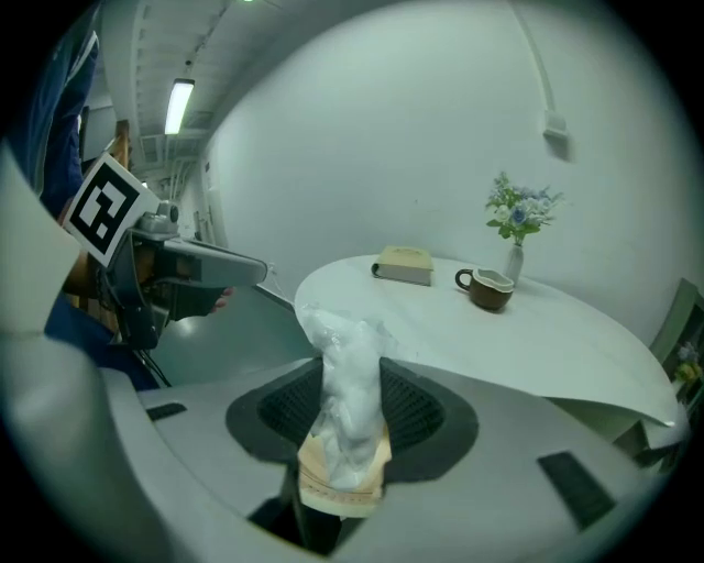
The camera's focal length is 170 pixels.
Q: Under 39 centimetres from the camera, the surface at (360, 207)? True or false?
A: false
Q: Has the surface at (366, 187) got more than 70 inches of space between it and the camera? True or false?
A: false
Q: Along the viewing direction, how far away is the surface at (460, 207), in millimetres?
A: around 533 millimetres
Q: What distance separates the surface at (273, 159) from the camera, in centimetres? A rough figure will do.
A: around 98 centimetres
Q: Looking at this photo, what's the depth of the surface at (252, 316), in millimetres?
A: around 1468 millimetres
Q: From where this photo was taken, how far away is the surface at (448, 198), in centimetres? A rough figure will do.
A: around 55 centimetres
